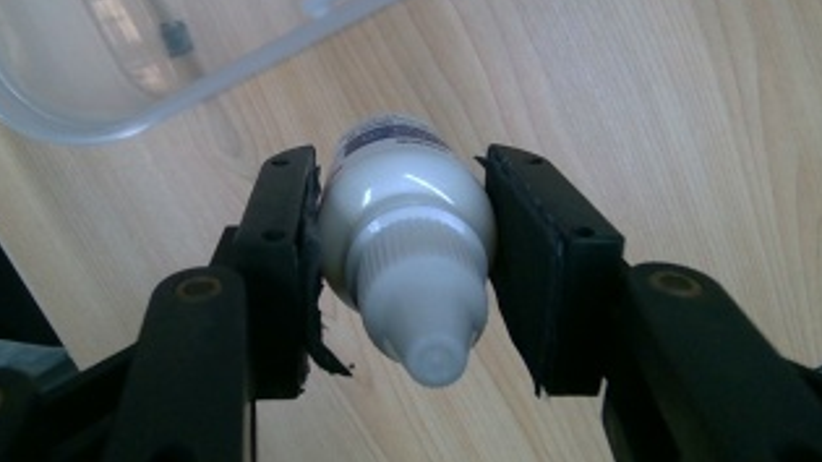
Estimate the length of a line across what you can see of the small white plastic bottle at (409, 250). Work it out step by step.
Real size ≈ 2.5 cm
Opposite edges: (322, 242), (488, 258)
Size in pixels = √((488 − 322)² + (258 − 242)²) = 167 px
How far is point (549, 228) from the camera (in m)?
0.075
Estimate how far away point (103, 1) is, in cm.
24.5
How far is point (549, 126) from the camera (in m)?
0.263
